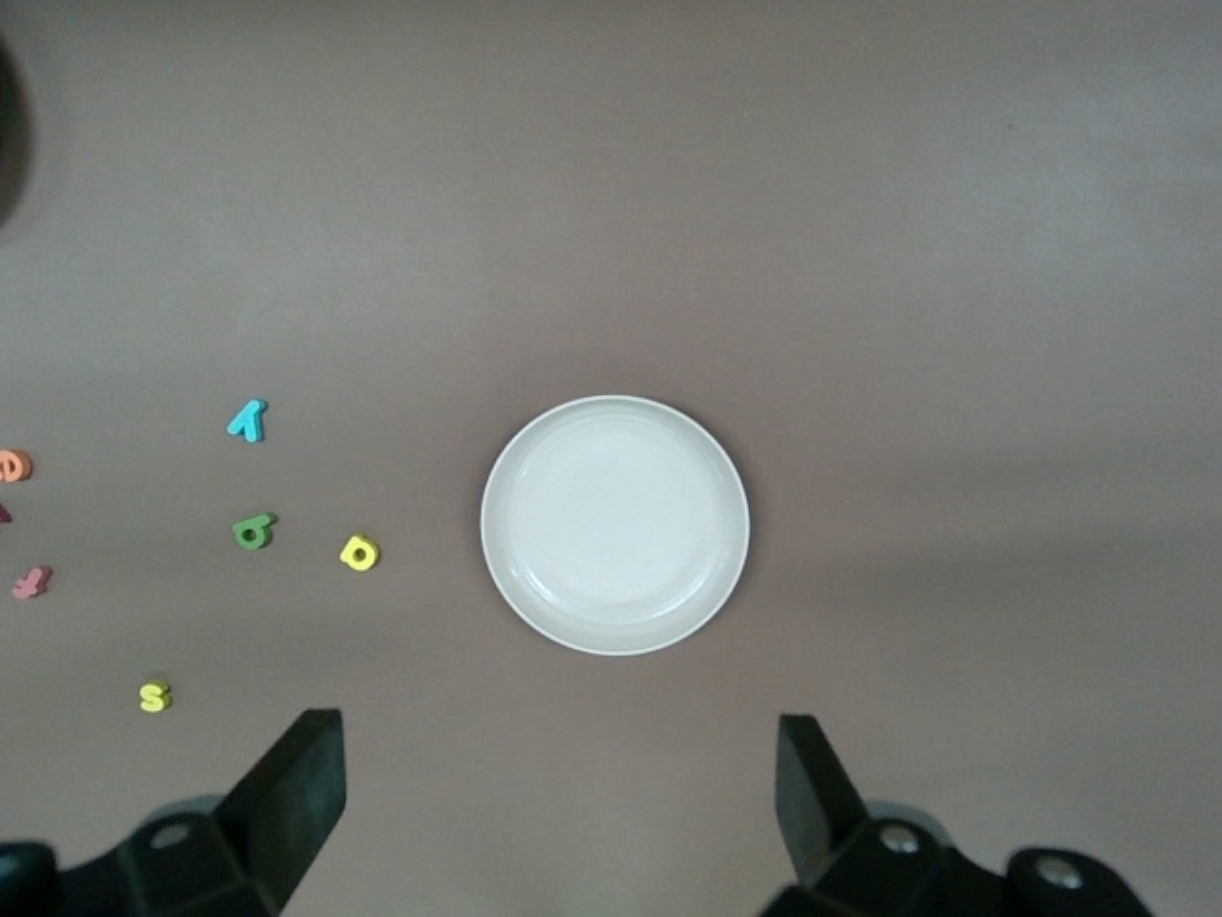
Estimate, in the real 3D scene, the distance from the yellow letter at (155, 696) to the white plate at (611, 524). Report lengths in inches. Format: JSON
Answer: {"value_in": 16.2}
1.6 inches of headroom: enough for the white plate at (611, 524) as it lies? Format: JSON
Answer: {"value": true}
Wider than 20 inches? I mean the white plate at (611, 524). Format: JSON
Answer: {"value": false}
